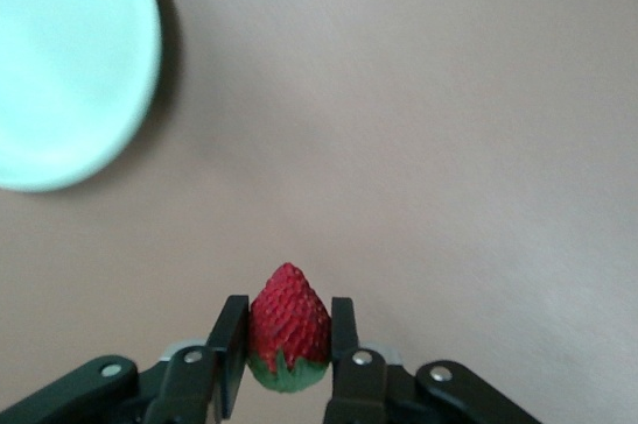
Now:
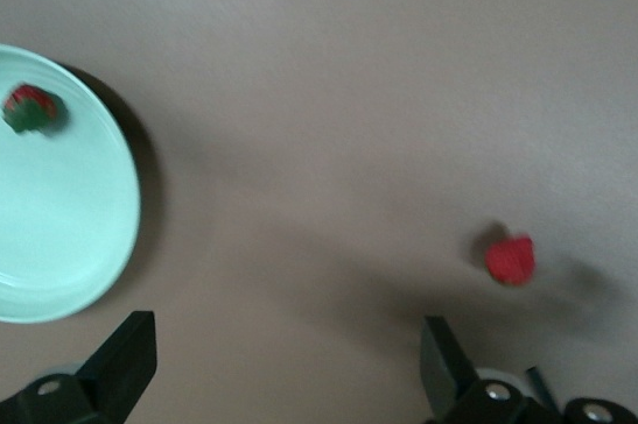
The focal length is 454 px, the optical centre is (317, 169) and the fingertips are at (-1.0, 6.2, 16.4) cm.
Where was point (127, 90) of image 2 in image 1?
out of view
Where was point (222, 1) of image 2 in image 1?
out of view
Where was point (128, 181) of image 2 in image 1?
[138, 87]
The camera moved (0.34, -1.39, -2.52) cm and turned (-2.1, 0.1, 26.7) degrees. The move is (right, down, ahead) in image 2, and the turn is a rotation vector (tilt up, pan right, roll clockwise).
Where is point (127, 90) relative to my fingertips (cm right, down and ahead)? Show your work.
Same point in image 1: out of view, so can't triangulate
Depth ≈ 32.0 cm
Right of the camera = (x - centre x) · depth / focal length = (127 - 317) · 32.0 / 454 = -13.4 cm
Down from the camera = (y - centre y) · depth / focal length = (90 - 169) · 32.0 / 454 = -5.6 cm
Offset = (right, down, depth) - fingertips = (-13.4, -5.6, 32.0) - (-1.0, 6.2, 16.4) = (-12.4, -11.8, 15.6) cm
Would the fingertips close on that exact spot? no
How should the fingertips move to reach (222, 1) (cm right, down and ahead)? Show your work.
Same point in image 1: out of view, so can't triangulate
Depth ≈ 30.5 cm
Right of the camera = (x - centre x) · depth / focal length = (222 - 317) · 30.5 / 454 = -6.4 cm
Down from the camera = (y - centre y) · depth / focal length = (1 - 169) · 30.5 / 454 = -11.3 cm
Offset = (right, down, depth) - fingertips = (-6.4, -11.3, 30.5) - (-1.0, 6.2, 16.4) = (-5.4, -17.5, 14.1) cm
Would the fingertips close on that exact spot? no
